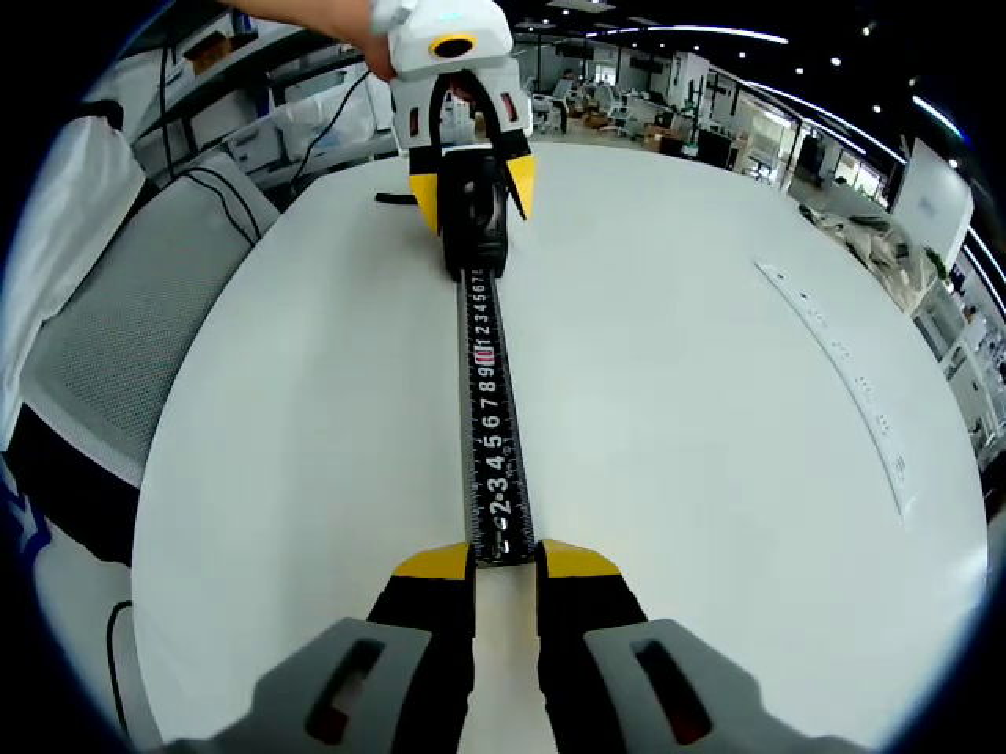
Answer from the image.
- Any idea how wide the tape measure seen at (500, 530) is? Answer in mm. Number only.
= 24
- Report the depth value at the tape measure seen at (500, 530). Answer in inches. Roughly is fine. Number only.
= 5
